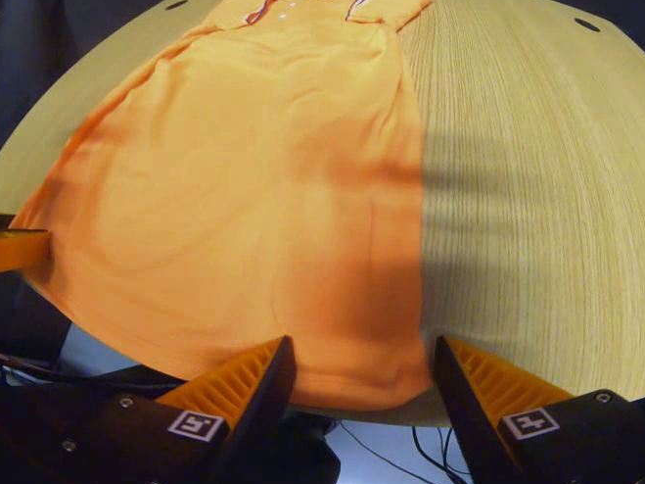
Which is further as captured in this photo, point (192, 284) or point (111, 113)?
point (111, 113)

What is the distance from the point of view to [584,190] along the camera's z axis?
0.15 meters

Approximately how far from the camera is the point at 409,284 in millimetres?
147

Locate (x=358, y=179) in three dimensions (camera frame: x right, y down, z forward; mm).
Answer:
(20, -39, 169)

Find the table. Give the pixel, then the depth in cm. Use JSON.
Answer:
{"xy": [581, 187], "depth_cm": 15.3}

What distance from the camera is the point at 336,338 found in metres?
0.14

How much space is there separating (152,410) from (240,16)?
0.43 meters

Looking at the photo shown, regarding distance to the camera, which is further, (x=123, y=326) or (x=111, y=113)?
(x=111, y=113)

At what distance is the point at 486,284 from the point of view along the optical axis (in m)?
0.14

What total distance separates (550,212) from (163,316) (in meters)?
0.23

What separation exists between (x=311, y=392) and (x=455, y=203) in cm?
13.6

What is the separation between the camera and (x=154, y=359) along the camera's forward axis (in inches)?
5.63

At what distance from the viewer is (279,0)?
30.7cm

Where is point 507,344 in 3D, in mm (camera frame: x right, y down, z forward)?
(89, 60, 128)

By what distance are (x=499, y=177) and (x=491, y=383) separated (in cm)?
13.4

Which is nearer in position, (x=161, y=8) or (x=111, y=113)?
(x=111, y=113)

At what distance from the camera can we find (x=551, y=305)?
0.13 metres

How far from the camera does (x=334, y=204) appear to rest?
0.16 meters
